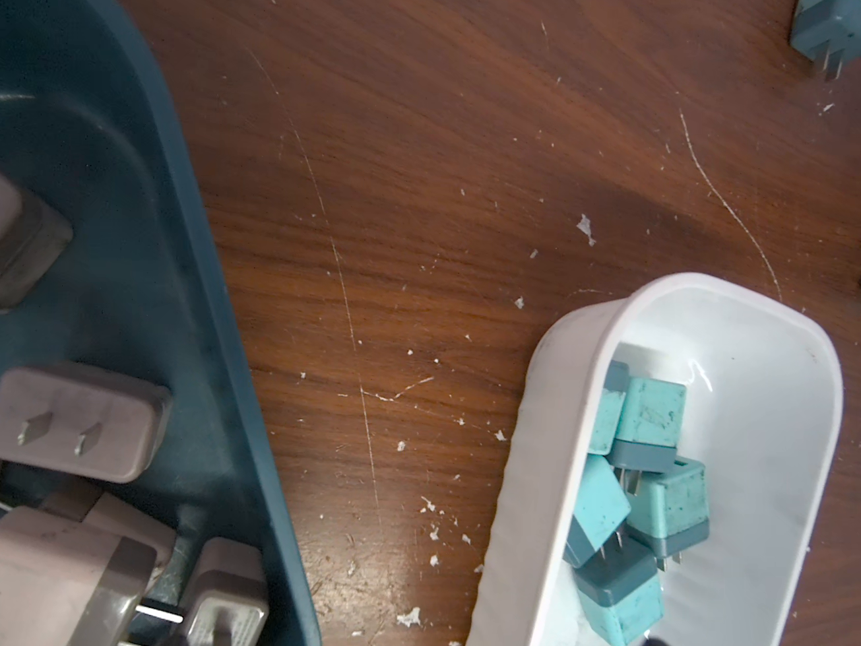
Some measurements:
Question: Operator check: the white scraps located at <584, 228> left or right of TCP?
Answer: right

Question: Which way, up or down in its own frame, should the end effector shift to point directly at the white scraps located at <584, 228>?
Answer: up

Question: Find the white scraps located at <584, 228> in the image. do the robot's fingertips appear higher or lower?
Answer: lower

